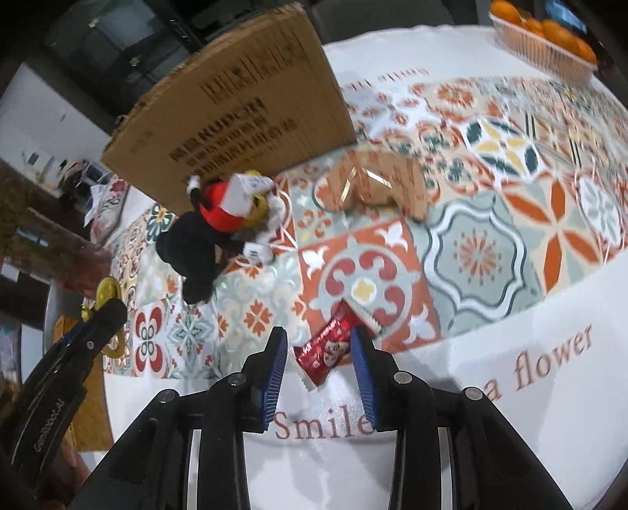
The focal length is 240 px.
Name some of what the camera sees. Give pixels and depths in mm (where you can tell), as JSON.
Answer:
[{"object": "crumpled brown wrapper", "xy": [376, 184], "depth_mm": 163}, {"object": "counter", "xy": [523, 408]}, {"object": "red snack packet", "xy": [329, 345], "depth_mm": 160}]

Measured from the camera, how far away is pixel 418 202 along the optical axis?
0.548 ft

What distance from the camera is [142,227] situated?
34.7 cm

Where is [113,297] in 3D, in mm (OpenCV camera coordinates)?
(-133, 17, 115)

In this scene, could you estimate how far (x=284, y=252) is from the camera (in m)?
0.212

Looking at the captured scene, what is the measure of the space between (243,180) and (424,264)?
0.498ft

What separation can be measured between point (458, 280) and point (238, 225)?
0.582ft

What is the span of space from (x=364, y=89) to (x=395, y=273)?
0.262 metres

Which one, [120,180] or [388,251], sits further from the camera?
[120,180]

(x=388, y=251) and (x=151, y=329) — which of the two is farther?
(x=151, y=329)

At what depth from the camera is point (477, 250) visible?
15.3 centimetres

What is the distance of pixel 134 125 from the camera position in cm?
13.5

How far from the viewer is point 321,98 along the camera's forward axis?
0.168 meters

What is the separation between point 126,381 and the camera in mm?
249

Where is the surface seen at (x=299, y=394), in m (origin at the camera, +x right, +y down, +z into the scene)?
(-0.014, 0.095, 0.167)

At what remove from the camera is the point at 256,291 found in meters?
0.209

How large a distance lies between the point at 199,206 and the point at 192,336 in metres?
0.133

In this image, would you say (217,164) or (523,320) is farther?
(217,164)
